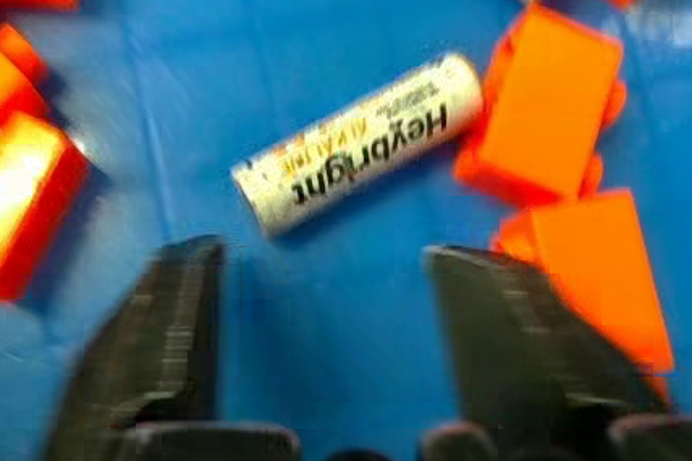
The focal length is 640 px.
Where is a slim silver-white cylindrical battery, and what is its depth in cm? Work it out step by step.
Location: (311, 170)
Opposite edges: (250, 203), (479, 79)
Size in the image = sqrt((479 - 250)**2 + (203 - 79)**2) = 260 px
Real size ~ 4.7 cm
Distance from the camera = focal length * real size / size in the image = 640 * 4.7 / 260 = 11.6 cm
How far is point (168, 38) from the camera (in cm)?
12.3
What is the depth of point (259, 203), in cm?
10.8
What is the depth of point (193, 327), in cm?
7.9
